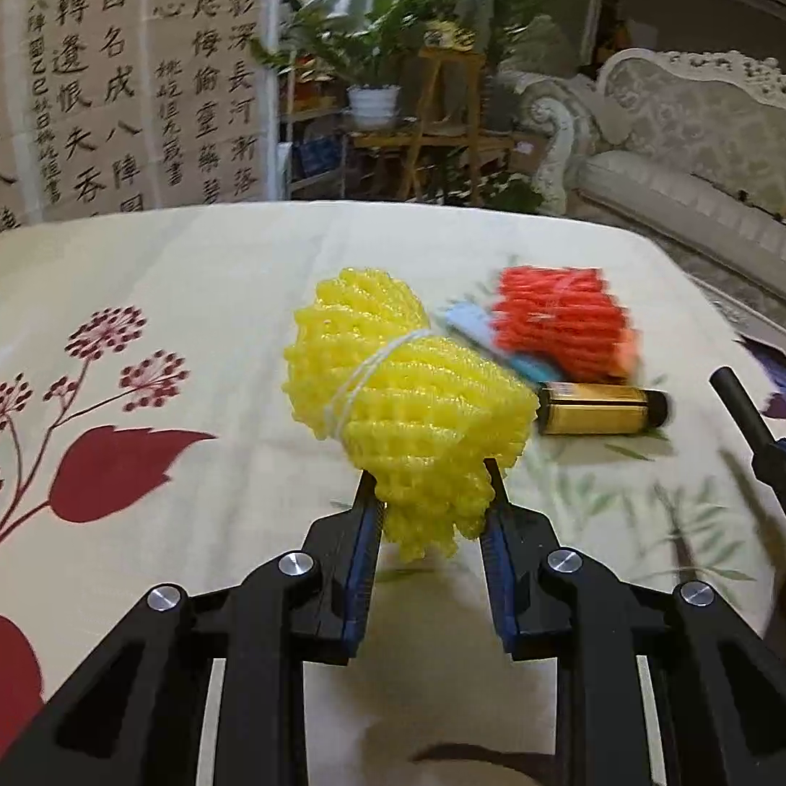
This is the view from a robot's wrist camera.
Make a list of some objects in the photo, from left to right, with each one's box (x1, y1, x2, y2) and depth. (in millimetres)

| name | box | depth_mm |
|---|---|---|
| white flower pot | [348, 86, 400, 131] | 1127 |
| wooden stool | [397, 48, 485, 204] | 1045 |
| green potted plant | [425, 151, 543, 214] | 1554 |

